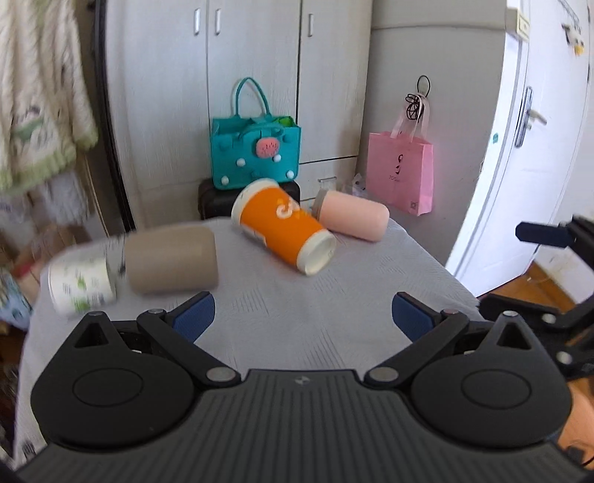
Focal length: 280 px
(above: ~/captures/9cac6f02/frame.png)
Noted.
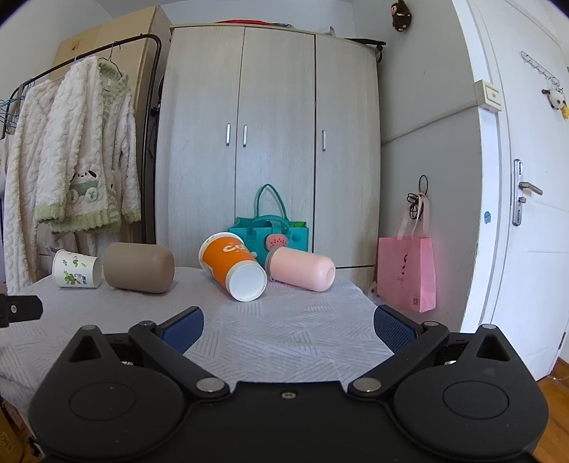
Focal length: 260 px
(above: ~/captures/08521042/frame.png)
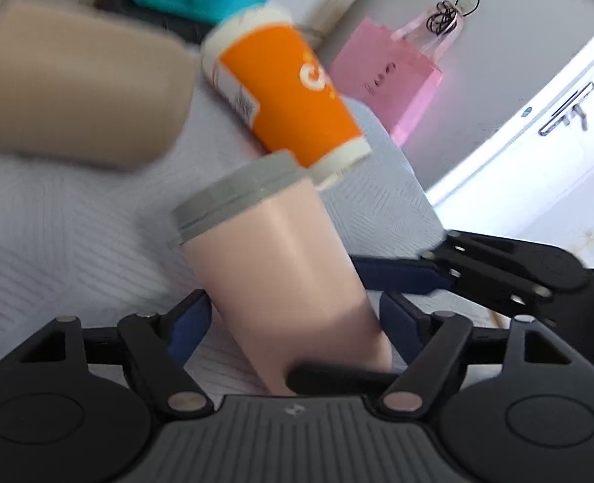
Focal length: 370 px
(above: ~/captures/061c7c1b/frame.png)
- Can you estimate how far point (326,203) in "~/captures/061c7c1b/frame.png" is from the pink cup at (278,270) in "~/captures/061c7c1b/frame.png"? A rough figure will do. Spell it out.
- Sixteen centimetres
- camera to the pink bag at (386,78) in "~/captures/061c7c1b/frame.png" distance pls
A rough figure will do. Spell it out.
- Eighty-seven centimetres
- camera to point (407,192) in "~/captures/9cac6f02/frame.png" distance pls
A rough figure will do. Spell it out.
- Ninety-four centimetres
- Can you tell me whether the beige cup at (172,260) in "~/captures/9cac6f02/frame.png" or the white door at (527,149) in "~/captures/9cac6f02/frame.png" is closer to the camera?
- The beige cup
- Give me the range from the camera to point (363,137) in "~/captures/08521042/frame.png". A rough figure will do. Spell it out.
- One hundred seventeen centimetres
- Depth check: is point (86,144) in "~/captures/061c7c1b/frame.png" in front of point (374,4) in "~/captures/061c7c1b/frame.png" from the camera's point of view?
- Yes
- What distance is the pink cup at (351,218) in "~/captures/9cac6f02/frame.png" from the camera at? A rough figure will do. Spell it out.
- Forty-one centimetres
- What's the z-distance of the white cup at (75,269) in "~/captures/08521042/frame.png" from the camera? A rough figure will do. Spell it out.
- Thirty-three centimetres
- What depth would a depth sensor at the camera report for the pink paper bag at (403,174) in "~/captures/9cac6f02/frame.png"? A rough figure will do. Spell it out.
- Ninety-four centimetres
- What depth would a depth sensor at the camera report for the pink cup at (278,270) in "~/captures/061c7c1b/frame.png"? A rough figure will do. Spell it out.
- Thirteen centimetres
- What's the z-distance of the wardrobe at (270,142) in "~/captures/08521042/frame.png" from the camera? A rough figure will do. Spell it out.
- One hundred eight centimetres
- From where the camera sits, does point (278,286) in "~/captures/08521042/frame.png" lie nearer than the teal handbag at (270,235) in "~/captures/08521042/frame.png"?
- Yes
